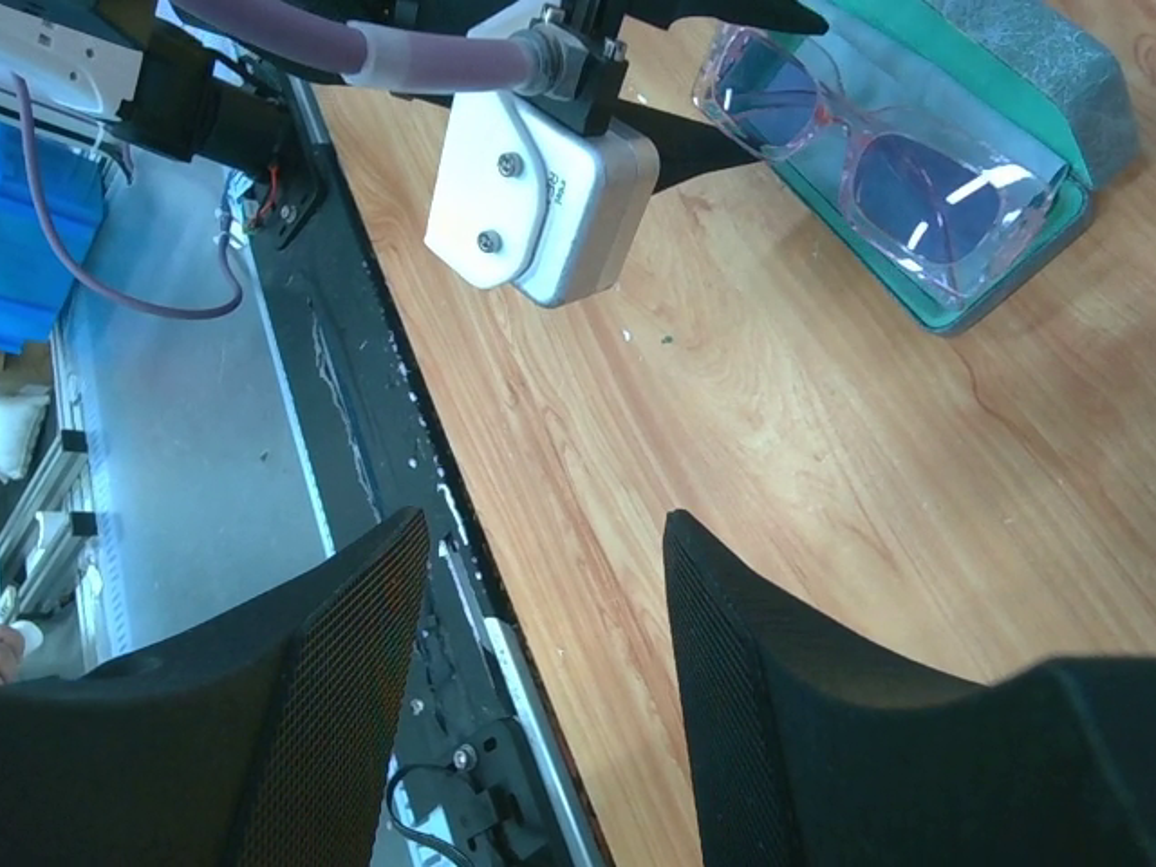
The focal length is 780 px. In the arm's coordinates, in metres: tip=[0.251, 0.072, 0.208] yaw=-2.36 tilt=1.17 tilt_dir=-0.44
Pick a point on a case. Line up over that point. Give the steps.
Case: pixel (1012, 53)
Where the gripper would land: (878, 549)
Gap right in the image: about 0.073 m
Gap up in the image: about 0.130 m
Image right, in the arm's axes = (cos(yaw), sin(yaw)) = (cos(-2.36), sin(-2.36)) = (-0.710, -0.704)
Image up, in the arm's axes = (-sin(yaw), cos(yaw)) = (0.704, -0.710)
Move = gap right * image right + gap up * image up = 0.073 * (-0.710, -0.704) + 0.130 * (0.704, -0.710) = (0.040, -0.144) m
New position = tip + move = (0.251, 0.072) + (0.040, -0.144) = (0.291, -0.072) m
Distance to move = sqrt(0.040^2 + (-0.144)^2) = 0.149 m
Lined up before moving (within 0.02 m)? 0.149 >= 0.02, so no
